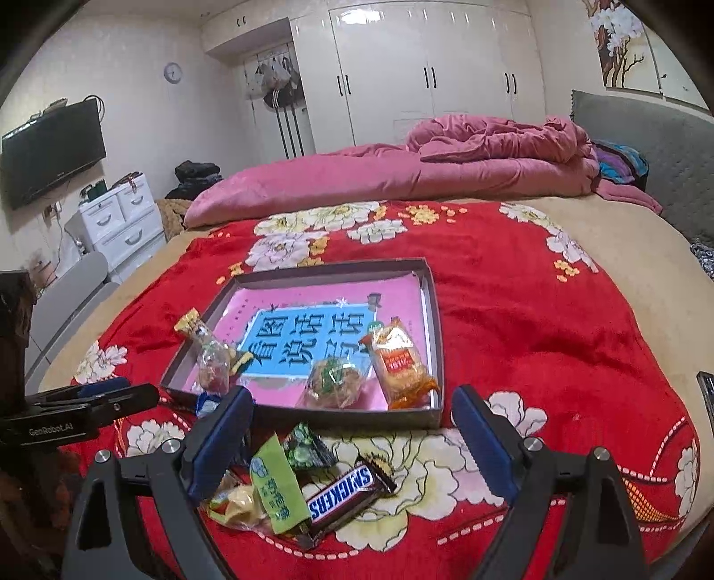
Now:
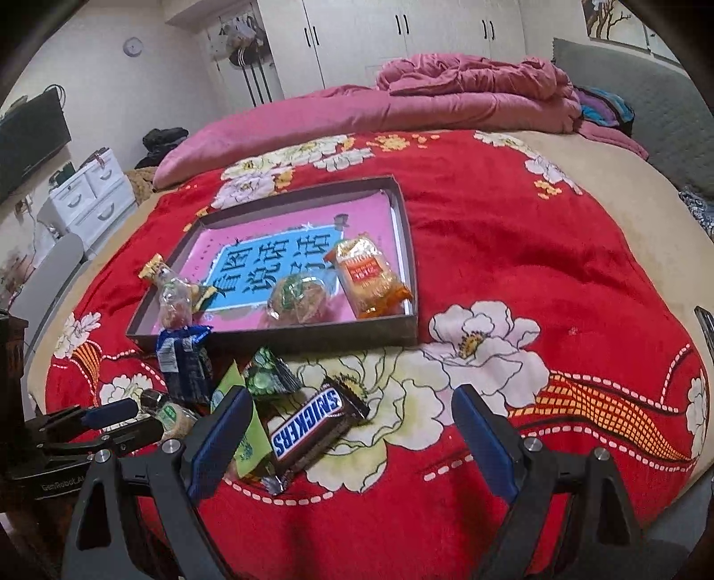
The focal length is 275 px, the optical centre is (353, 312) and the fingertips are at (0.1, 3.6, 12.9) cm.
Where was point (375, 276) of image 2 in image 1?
[407, 368]
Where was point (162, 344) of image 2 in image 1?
[202, 406]
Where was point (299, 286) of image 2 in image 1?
[338, 372]
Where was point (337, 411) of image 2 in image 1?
[368, 486]
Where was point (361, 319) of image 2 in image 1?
[394, 408]
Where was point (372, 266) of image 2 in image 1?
[405, 357]
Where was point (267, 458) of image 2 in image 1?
[303, 521]
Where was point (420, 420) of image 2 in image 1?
[438, 495]
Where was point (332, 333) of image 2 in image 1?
[368, 419]
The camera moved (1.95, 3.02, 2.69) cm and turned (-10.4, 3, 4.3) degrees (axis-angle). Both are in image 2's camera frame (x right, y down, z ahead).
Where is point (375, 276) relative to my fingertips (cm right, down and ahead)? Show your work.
Same point in image 1: (407, 368)
Lens distortion: small
With the camera's turn undone = (407, 368) rotated by (10.4, -3, -4.3) degrees = (393, 314)
Parallax in y = 314 - 276 = 38 px
Pixels from centre = 314 - 312 = 2 px
Depth = (focal length * move down - pixels from centre * move ahead) / parallax = (275 * 3.02 - 2 * 2.69) / 38 = (830.5 - 5.38) / 38 = 825.12 / 38 = 21.7 cm
Right of the camera = (x - centre x) * depth / focal length = (375 - 353) * 21.7 / 275 = 1.7 cm
Down from the camera = (y - centre y) * depth / focal length = (276 - 312) * 21.7 / 275 = -2.8 cm
Offset = (right, down, depth) - fingertips = (1.7, -2.8, 21.7) - (0.1, 3.6, 12.9) = (1.6, -6.4, 8.8) cm
Between the fingers? no
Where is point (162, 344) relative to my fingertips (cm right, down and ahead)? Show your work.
Same point in image 1: (202, 406)
Lens distortion: too large to triangulate
Depth: about 19.3 cm
Right of the camera: about -16.4 cm
Down from the camera: about 2.7 cm
Offset = (right, down, depth) - fingertips = (-16.4, 2.7, 19.3) - (0.1, 3.6, 12.9) = (-16.5, -0.9, 6.4) cm
Between the fingers? no
